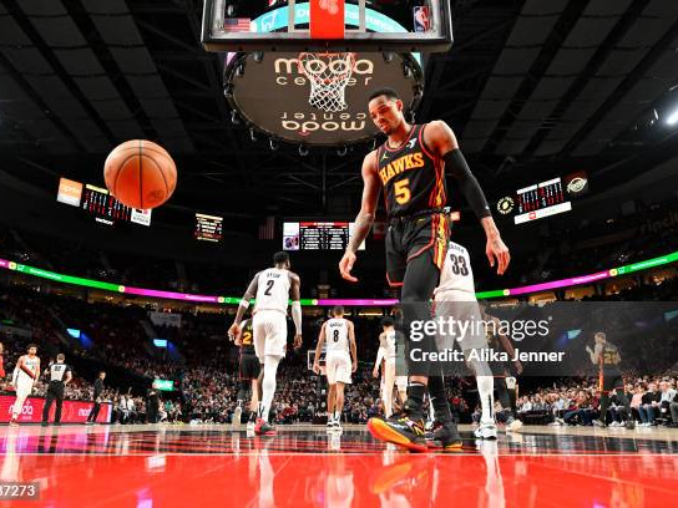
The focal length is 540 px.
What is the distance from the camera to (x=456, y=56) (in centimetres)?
1342

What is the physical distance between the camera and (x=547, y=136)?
1771 centimetres

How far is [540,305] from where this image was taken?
29201mm

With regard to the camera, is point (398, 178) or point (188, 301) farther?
point (188, 301)

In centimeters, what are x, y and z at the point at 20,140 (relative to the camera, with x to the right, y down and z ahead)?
(-1094, -392, 1815)

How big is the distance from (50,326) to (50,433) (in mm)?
20397

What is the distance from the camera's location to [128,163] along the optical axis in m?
5.67

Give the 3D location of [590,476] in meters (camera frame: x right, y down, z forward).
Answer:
(0.92, 0.82, 1.99)

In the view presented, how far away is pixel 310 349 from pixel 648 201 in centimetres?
1753

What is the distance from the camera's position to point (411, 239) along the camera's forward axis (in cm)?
342

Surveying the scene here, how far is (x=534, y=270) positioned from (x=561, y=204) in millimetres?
6563

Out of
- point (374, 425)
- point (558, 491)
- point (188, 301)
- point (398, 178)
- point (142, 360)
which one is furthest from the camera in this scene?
point (188, 301)

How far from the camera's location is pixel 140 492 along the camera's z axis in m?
1.51

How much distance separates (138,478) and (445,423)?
2130 mm

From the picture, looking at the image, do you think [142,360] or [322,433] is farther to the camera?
[142,360]

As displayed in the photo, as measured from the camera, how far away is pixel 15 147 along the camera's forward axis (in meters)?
18.8

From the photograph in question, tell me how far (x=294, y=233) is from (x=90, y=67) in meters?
12.1

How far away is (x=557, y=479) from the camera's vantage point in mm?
1878

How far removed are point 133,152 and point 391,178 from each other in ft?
10.9

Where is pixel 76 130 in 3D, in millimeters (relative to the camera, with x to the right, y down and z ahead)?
(-8318, -3933, 16793)

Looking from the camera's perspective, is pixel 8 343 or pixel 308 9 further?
pixel 8 343

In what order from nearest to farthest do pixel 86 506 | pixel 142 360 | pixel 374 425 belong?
1. pixel 86 506
2. pixel 374 425
3. pixel 142 360

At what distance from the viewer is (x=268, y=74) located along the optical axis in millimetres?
8499
